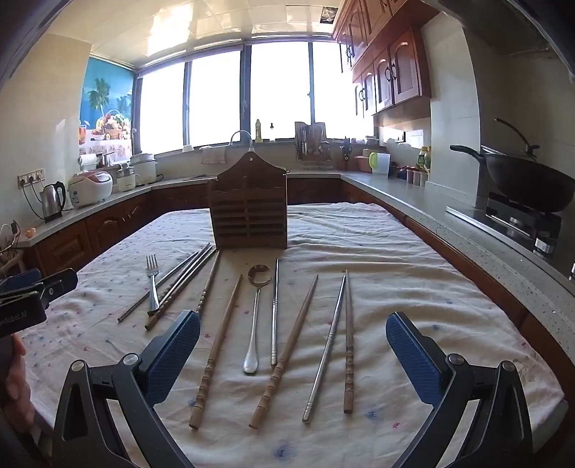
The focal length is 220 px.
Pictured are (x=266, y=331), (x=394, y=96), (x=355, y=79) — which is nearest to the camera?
(x=266, y=331)

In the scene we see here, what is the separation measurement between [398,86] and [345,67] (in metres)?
0.885

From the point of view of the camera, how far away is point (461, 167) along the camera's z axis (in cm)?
62.6

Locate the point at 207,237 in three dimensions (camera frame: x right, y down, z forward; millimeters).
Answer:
(-183, 7, 487)

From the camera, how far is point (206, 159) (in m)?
1.908

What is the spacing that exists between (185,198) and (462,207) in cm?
162.1

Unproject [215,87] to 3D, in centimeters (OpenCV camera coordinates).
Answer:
(-74.5, -153.5, 186.6)

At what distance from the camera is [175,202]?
1.509m

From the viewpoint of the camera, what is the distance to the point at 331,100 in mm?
1896

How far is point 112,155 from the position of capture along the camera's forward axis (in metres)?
1.579

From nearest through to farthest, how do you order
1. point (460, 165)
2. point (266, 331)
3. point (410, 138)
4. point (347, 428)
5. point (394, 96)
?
1. point (347, 428)
2. point (266, 331)
3. point (460, 165)
4. point (394, 96)
5. point (410, 138)

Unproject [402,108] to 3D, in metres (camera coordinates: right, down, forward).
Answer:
(0.672, -0.759, 1.047)

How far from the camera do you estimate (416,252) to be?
381mm

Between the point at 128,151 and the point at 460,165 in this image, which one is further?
the point at 128,151

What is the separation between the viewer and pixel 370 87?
134.1cm

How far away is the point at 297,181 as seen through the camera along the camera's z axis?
57.23 inches

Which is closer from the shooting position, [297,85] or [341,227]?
[341,227]

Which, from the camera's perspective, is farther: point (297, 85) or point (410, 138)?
point (297, 85)

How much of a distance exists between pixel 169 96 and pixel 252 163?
7.681ft

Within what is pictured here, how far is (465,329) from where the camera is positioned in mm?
178

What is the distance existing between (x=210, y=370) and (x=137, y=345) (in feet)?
0.318

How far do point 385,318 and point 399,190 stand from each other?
70.7cm

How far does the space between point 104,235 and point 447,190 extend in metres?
1.750
